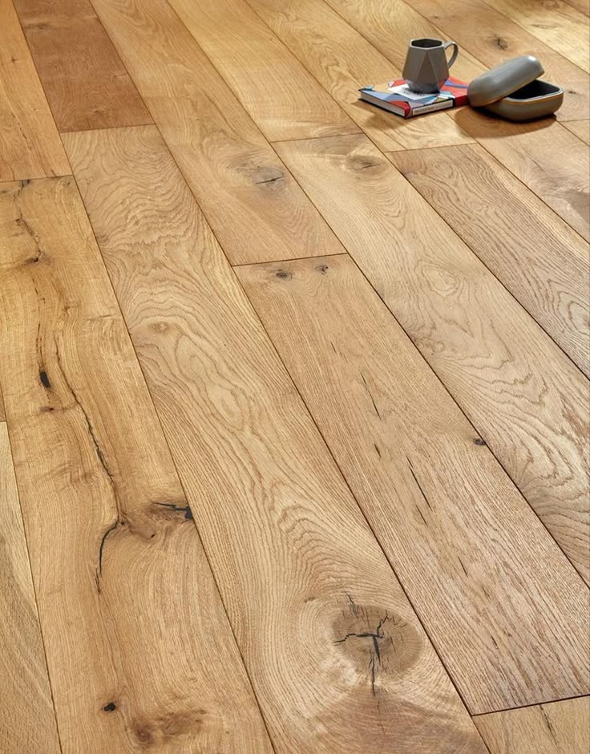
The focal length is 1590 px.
is the gray ceramic mug over 5 centimetres wide
Yes or no? Answer: yes
What's your best estimate of how long the gray lidded bowl located at <515, 91> is? Roughly is fine. Spell it out. Answer: seventeen centimetres
The length of the book located at <414, 99> is what? Roughly is fine. Spell it out. Answer: nineteen centimetres
